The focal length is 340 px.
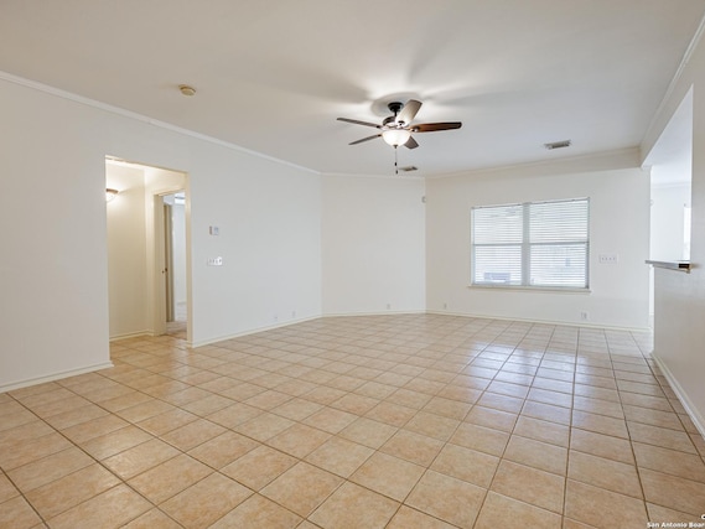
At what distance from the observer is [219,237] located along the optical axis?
4939mm

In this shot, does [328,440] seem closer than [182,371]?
Yes

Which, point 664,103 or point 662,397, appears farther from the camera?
point 664,103

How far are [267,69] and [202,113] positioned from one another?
1.34 metres

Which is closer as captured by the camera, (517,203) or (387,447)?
(387,447)

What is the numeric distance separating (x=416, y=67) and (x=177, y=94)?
238 centimetres

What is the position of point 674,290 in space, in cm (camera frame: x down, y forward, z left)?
(24, 305, -293)

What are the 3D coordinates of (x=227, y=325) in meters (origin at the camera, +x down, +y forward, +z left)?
(0.90, 5.05, 1.85)

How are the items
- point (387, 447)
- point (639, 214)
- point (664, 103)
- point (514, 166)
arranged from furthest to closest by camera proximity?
point (514, 166) → point (639, 214) → point (664, 103) → point (387, 447)

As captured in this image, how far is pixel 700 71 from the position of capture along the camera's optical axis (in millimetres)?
2394

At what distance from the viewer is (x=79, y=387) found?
3274 mm

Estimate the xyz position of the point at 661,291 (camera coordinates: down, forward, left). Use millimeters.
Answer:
(290, 3568, -3283)

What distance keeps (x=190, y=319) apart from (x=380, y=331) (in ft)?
9.35

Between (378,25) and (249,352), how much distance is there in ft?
12.5

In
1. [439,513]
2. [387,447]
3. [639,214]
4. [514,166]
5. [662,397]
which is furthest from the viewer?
[514,166]

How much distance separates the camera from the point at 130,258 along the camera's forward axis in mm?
5408

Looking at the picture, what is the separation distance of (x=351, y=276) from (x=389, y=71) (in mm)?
4420

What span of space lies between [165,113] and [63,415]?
3.16 meters

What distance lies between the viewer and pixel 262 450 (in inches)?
87.1

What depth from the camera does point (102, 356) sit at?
149 inches

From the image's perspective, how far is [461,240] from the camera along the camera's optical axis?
675 cm

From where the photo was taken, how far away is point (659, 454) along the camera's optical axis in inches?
82.9

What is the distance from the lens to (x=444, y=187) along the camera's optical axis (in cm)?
691
